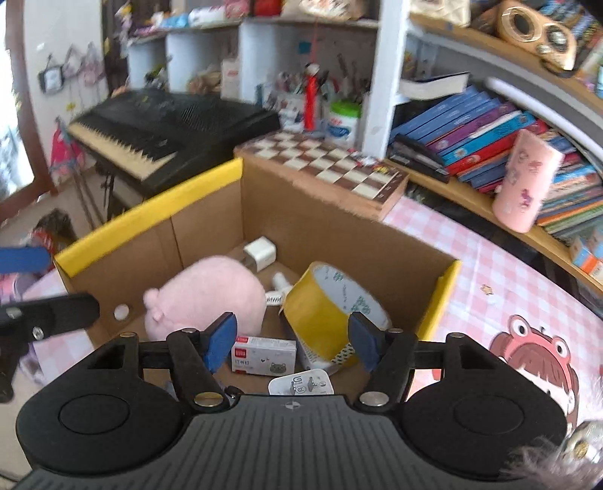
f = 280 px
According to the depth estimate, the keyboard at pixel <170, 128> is 585 mm from the camera.
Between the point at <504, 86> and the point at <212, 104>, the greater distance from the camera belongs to the point at <212, 104>.
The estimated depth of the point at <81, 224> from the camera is 1404 mm.
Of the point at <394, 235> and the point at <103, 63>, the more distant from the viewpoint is the point at <103, 63>.
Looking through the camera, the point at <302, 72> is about 685 mm away.
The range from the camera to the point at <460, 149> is 436 mm.
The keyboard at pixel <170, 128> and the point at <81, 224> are 1318 mm apart.
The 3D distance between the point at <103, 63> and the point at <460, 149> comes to 2497 mm.
